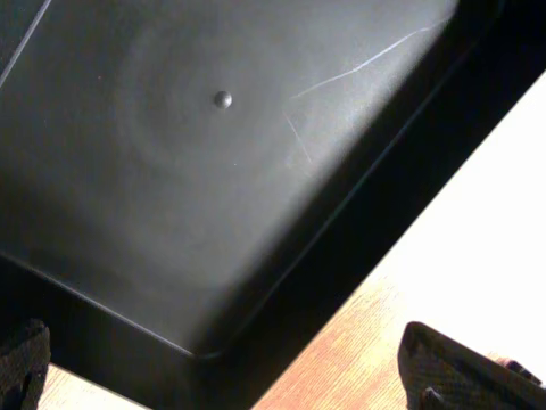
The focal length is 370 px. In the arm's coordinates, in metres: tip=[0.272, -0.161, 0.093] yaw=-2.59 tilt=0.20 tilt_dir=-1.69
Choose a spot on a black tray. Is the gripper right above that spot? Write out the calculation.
Black tray: pixel (173, 215)
Going straight down, the gripper lands at: (198, 219)
Error right in the picture ~ -0.013 m
Error up in the picture ~ 0.002 m
Picture right, in the arm's axes = (cos(yaw), sin(yaw)) = (cos(-2.59), sin(-2.59)) = (-0.852, -0.524)
Picture up, in the arm's axes = (-sin(yaw), cos(yaw)) = (0.524, -0.852)
Move = error right * picture right + error up * picture up = -0.013 * (-0.852, -0.524) + 0.002 * (0.524, -0.852) = (0.012, 0.005) m
New position = tip + move = (0.272, -0.161) + (0.012, 0.005) = (0.284, -0.156) m
Distance to move = sqrt(0.012**2 + 0.005**2) = 0.013 m
Lined up (within 0.02 m)? 0.013 < 0.02, so yes
